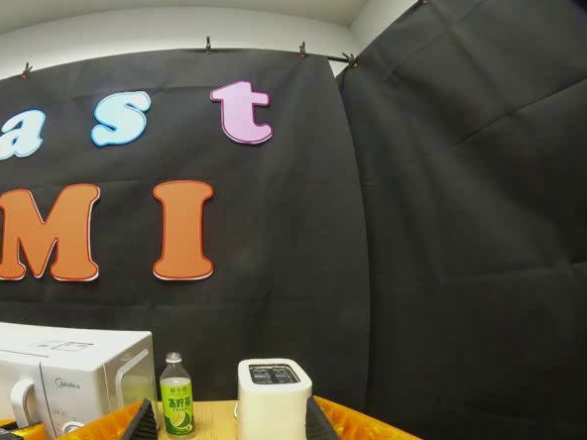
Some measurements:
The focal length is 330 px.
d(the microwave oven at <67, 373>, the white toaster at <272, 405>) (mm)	307
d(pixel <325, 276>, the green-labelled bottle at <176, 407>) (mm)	537
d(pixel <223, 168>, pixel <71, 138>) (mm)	495
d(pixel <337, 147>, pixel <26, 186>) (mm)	975
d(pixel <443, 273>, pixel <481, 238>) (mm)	136
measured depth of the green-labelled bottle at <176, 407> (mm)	445
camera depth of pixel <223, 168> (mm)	864
